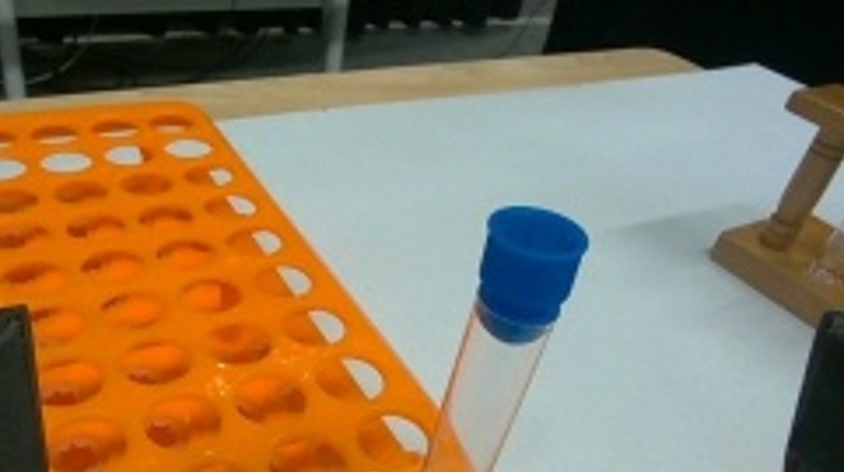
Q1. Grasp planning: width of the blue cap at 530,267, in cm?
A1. 1.5 cm or so.

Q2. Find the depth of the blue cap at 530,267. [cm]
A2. I'd say 12.0 cm.

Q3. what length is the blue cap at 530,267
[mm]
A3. About 22 mm.

